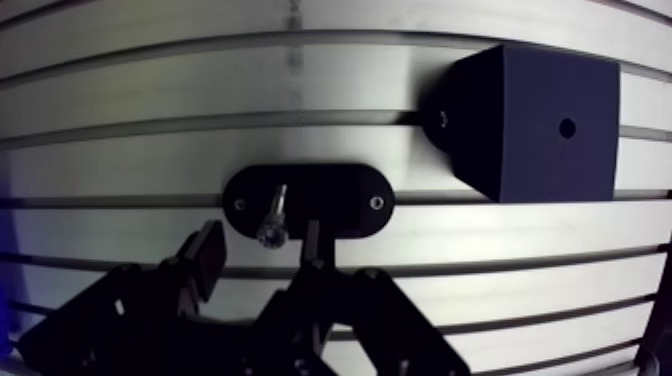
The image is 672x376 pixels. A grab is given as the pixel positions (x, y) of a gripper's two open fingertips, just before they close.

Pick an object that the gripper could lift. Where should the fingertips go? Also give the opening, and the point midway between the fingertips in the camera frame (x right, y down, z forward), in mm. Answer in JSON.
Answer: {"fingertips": [[478, 205], [482, 38]], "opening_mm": 90, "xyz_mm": [79, -40, 187]}

